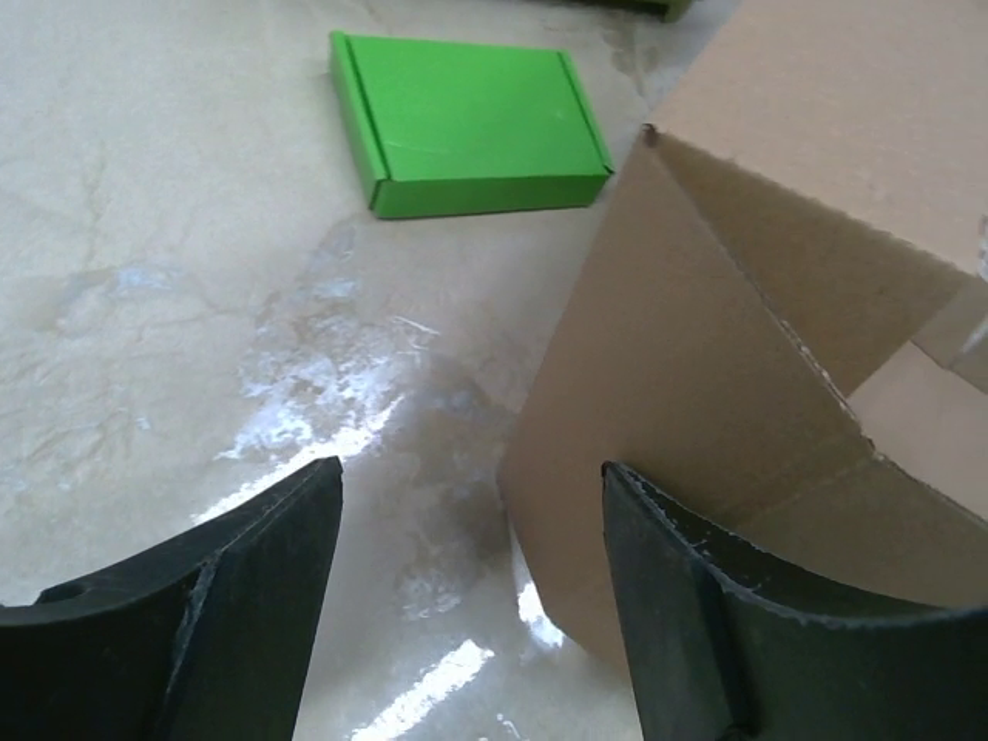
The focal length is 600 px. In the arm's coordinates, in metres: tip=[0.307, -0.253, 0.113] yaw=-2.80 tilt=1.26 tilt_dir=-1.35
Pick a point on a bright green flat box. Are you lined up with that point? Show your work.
Bright green flat box: pixel (466, 125)
Going straight down, the gripper lands at: (387, 530)
Error right in the image: about 0.018 m
Error up in the image: about 0.184 m
Image right, in the arm's axes = (cos(yaw), sin(yaw)) = (cos(-2.80), sin(-2.80)) = (-0.942, -0.335)
Image up, in the arm's axes = (-sin(yaw), cos(yaw)) = (0.335, -0.942)
Move = error right * image right + error up * image up = 0.018 * (-0.942, -0.335) + 0.184 * (0.335, -0.942) = (0.045, -0.179) m
Target = tip + move = (0.307, -0.253) + (0.045, -0.179) = (0.352, -0.432) m
Distance to move = sqrt(0.045^2 + (-0.179)^2) = 0.185 m
Lined up (within 0.02 m)? 0.185 >= 0.02, so no
